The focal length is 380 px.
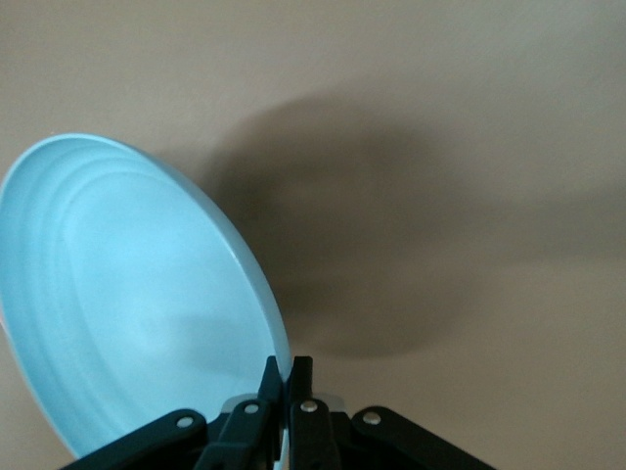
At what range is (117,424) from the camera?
186 mm

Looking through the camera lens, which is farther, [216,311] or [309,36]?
[309,36]

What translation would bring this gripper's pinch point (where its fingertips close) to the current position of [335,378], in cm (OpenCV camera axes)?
(2.9, 6.5, 16.9)

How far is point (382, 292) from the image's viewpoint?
0.289 m

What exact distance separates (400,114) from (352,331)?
0.563ft

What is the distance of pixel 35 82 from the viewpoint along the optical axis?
30.8 centimetres

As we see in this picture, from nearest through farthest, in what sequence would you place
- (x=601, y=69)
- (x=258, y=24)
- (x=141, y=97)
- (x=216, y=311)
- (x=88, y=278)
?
1. (x=216, y=311)
2. (x=88, y=278)
3. (x=601, y=69)
4. (x=258, y=24)
5. (x=141, y=97)

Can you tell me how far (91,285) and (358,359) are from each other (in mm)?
217

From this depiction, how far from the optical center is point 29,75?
12.11 inches

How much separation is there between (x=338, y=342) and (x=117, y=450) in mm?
233

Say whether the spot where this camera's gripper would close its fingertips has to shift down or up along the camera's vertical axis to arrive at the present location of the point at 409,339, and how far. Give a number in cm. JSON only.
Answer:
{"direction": "down", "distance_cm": 2.1}

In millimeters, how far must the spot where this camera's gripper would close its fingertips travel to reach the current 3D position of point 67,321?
114

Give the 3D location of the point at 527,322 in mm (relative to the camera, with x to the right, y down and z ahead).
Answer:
(151, 61, 267)

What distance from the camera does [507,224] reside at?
9.71 inches

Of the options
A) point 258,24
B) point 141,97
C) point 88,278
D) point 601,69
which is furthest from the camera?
point 141,97

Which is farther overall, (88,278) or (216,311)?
(88,278)

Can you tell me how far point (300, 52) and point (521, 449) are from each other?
349mm

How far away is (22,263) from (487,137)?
0.258 meters

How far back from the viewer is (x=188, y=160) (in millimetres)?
294

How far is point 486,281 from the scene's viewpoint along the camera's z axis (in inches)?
10.39

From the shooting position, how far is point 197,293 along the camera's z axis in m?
0.154

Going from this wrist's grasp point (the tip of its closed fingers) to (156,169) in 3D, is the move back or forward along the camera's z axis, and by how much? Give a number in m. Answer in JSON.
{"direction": "back", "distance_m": 0.035}

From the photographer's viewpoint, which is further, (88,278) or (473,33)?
(473,33)

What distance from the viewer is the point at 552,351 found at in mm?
269

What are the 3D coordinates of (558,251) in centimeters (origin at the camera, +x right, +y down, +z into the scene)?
(15.7, 0.9, 24.3)

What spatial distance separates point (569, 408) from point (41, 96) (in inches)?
19.14

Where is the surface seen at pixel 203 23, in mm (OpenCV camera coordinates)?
(-76, -144, 254)
